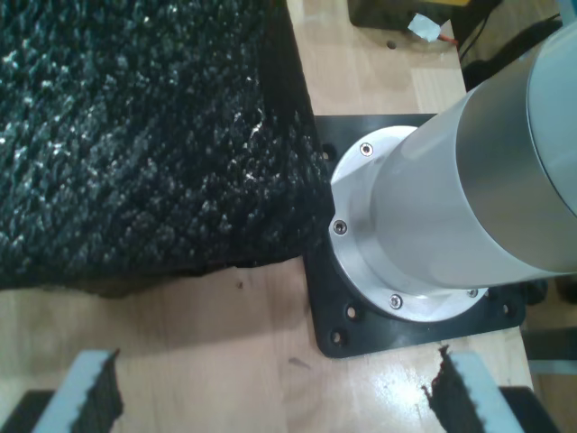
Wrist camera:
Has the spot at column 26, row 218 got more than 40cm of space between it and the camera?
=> No
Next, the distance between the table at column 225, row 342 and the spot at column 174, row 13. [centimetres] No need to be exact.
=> 17
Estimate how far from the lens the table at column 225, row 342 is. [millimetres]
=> 298
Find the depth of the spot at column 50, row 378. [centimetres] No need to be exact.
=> 27
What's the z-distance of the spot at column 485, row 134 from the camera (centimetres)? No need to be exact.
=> 22
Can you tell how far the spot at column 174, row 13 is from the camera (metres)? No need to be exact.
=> 0.23
